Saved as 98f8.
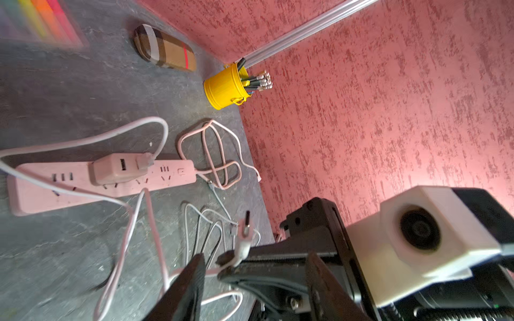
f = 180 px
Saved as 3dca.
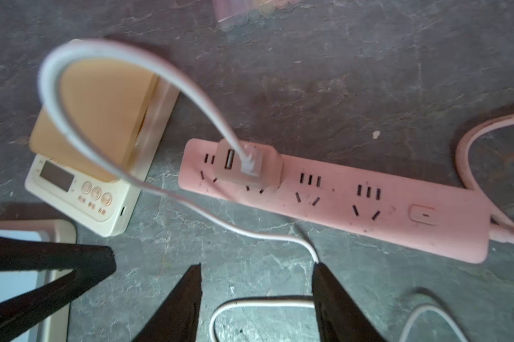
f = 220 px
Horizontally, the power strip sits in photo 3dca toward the right.
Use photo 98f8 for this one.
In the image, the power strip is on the left.
